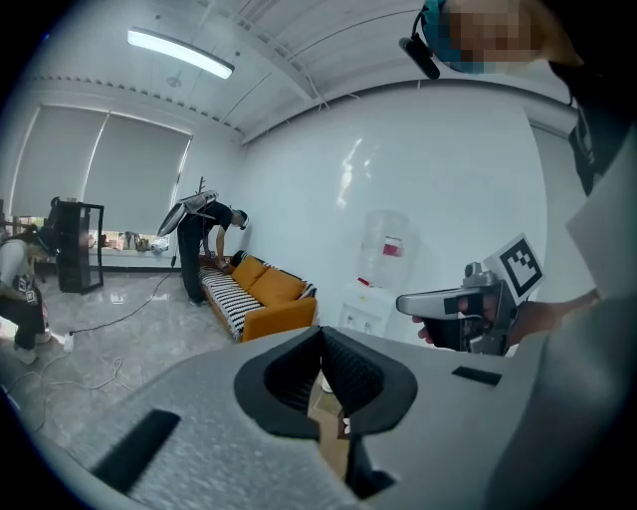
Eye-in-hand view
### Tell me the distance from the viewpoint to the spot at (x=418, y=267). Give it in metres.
roughly 0.907 m

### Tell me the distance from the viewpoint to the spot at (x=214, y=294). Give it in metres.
roughly 1.278 m

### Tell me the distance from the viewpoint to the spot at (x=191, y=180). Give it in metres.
roughly 2.067 m

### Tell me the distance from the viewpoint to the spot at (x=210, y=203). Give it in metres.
roughly 1.447 m

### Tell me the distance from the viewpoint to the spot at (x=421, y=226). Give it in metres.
roughly 0.904 m

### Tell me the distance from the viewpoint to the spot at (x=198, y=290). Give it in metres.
roughly 1.486 m

